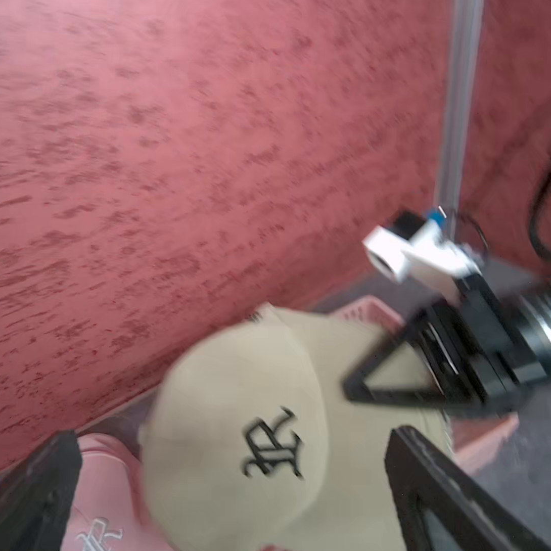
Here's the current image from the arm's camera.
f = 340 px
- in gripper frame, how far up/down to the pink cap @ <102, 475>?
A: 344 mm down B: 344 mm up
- A
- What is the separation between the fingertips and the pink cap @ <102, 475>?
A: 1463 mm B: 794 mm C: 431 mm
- C
